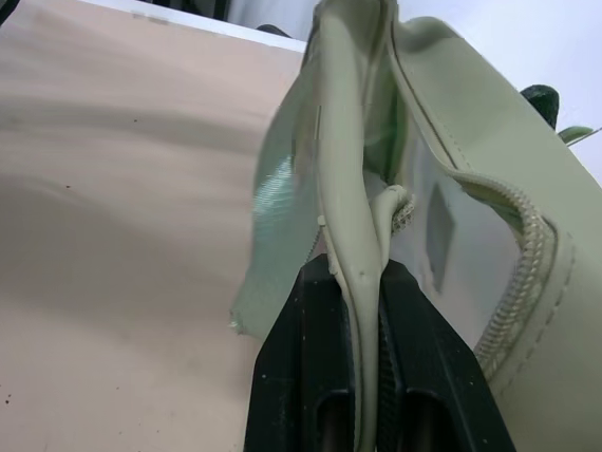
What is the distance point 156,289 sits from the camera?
0.243 metres

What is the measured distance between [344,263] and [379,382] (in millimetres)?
20

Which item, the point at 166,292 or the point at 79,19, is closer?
the point at 166,292

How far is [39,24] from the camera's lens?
0.486 m

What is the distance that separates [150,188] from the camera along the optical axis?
1.053 feet

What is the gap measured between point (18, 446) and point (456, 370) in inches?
6.98

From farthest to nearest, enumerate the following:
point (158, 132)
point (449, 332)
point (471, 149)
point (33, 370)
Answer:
1. point (158, 132)
2. point (33, 370)
3. point (471, 149)
4. point (449, 332)

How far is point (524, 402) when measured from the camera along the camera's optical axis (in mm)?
71

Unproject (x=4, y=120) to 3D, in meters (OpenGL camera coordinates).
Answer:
(-0.236, 0.084, -0.331)

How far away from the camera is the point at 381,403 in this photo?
6.4 centimetres

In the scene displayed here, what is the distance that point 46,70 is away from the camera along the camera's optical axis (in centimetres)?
41.7

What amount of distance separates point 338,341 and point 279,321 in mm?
11

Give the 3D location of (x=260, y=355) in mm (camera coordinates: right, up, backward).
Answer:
(-6, -20, -64)

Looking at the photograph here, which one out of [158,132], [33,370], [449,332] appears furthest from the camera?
[158,132]

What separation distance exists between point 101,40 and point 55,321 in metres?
0.439

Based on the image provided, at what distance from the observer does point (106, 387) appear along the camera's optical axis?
0.621 ft

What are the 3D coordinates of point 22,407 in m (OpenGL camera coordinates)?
(-0.115, -0.075, -0.172)

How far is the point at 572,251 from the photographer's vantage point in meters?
0.071

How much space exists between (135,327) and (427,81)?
0.183 meters

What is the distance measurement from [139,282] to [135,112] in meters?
0.233

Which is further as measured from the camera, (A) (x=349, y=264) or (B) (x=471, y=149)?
(B) (x=471, y=149)

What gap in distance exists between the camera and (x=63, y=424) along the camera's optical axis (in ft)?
0.563
